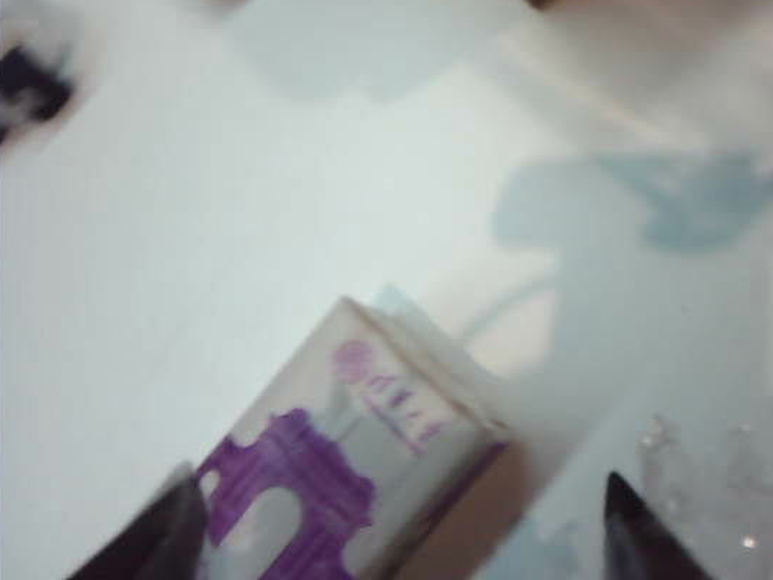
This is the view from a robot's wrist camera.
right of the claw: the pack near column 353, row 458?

no

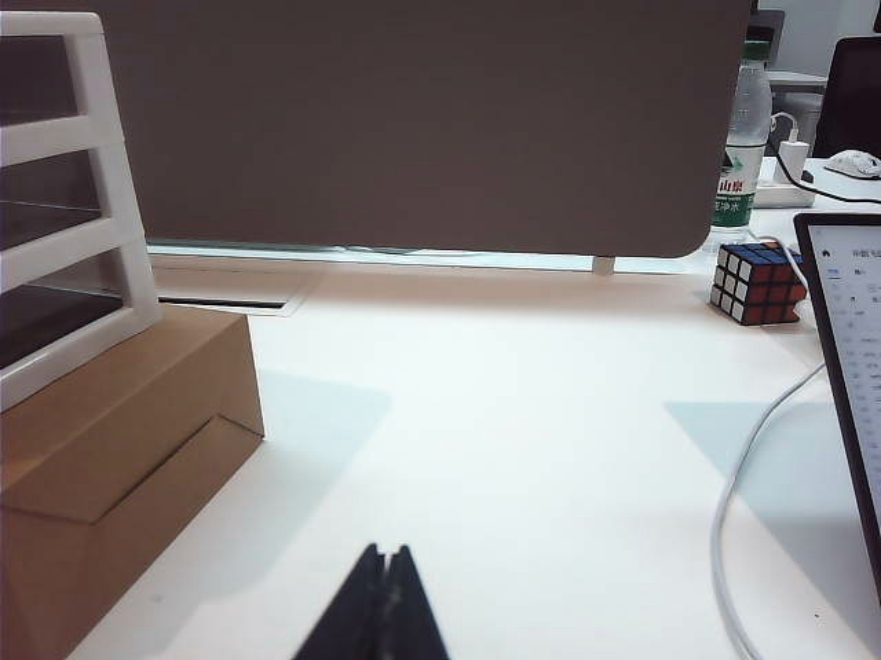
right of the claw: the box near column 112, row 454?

no

